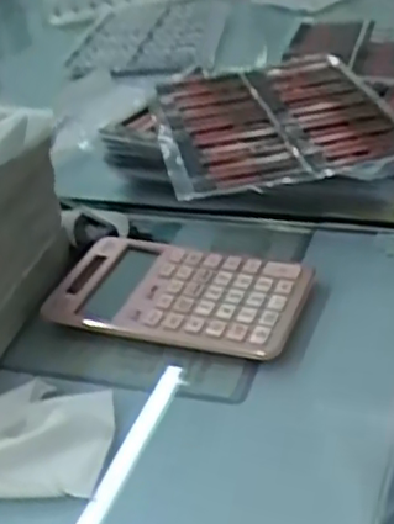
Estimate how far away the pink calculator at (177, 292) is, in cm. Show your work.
Endpoints: (66, 276), (299, 316)
True size: about 17.2 cm
Size in pixels = sqrt((299 - 66)^2 + (316 - 276)^2) = 236 px
Focal length: about 810 px
Depth = focal length * true size / size in pixels = 810 * 17.2 / 236 = 59.0 cm
